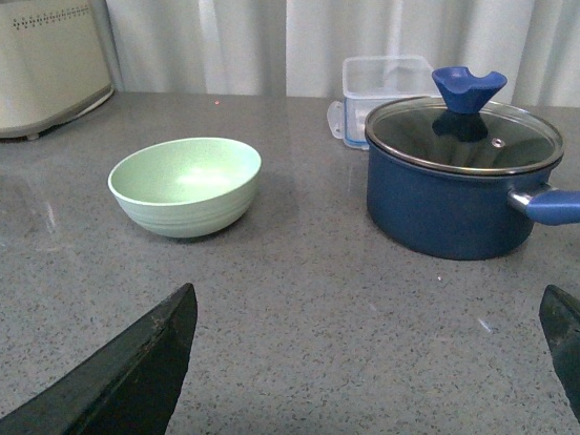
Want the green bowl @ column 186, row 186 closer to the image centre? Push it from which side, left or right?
left

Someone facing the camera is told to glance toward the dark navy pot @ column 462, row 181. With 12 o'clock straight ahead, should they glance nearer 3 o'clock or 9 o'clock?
9 o'clock

